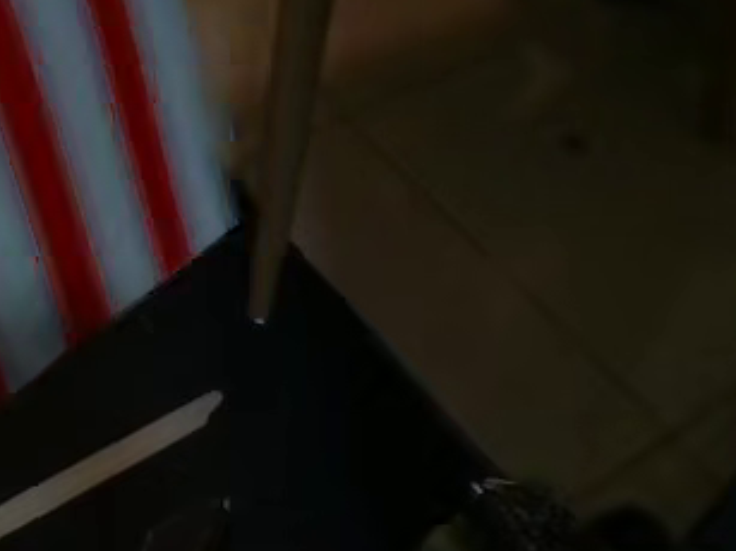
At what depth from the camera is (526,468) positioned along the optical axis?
0.956m

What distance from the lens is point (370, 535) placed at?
2.776ft

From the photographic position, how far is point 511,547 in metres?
0.092

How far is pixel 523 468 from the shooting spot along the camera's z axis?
0.956m

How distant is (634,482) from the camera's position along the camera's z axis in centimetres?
94.3

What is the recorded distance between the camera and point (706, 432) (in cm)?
99.1

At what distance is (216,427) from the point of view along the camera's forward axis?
92.1cm

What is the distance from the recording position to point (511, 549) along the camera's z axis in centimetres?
9.2
